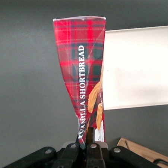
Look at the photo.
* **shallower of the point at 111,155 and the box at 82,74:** The point at 111,155.
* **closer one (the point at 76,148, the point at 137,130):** The point at 76,148.
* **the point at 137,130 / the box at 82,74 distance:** 0.475 m.
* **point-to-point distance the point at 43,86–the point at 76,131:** 0.200 m.
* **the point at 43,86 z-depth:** 0.516 m.
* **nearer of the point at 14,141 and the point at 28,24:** The point at 28,24.
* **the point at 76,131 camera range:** 0.534 m.
